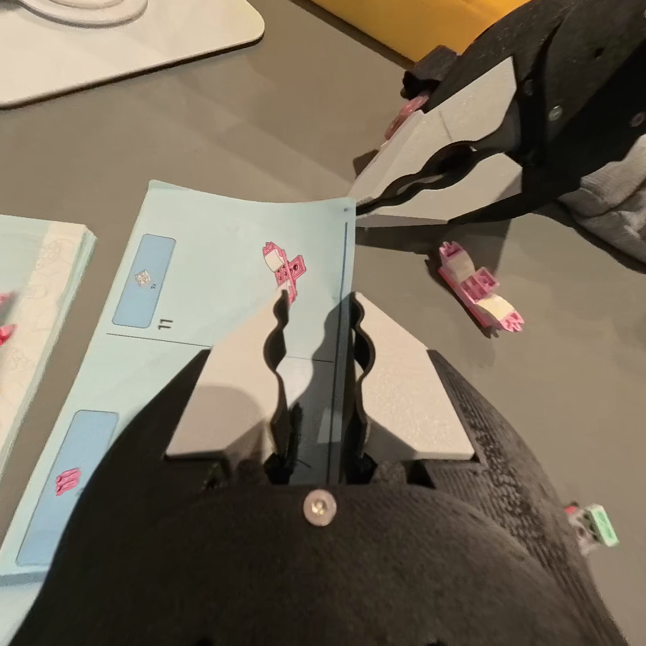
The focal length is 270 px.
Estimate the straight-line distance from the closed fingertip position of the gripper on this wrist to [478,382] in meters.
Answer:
0.109

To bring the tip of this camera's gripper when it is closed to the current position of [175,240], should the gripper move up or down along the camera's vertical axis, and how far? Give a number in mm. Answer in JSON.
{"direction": "up", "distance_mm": 32}

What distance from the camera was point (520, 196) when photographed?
0.500ft

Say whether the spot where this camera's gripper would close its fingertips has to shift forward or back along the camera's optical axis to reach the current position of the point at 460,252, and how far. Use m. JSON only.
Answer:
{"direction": "forward", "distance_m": 0.024}

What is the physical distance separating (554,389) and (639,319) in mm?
114

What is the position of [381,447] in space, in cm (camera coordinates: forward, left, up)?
(7.0, -1.5, -3.2)

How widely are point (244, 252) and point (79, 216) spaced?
0.089 metres

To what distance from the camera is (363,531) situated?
0.047m

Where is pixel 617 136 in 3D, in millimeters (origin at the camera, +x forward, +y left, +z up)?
(135, -147, 93)

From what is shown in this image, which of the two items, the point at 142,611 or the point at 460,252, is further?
the point at 460,252

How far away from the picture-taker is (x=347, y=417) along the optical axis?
143mm

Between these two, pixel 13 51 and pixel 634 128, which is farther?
pixel 13 51

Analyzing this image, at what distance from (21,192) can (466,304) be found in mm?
266

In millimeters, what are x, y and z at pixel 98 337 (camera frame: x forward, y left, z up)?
(131, 109, -7)

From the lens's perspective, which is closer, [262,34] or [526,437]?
[526,437]

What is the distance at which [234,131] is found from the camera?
191 millimetres

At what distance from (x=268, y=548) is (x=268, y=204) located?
17.7 cm

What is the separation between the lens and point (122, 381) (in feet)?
0.417

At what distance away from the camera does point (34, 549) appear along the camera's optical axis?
102mm

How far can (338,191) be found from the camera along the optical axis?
0.633 ft

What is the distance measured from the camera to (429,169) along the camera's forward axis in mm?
181

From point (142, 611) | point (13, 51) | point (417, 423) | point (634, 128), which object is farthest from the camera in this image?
point (13, 51)

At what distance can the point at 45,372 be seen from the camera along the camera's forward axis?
0.123 meters

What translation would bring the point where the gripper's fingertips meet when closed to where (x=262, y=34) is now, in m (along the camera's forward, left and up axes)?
(0.074, 0.051, 0.225)

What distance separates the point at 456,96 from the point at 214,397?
166 millimetres

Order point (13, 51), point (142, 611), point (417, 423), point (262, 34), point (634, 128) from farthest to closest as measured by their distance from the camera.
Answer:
point (262, 34) > point (13, 51) > point (634, 128) > point (417, 423) > point (142, 611)

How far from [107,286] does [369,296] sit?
0.144m
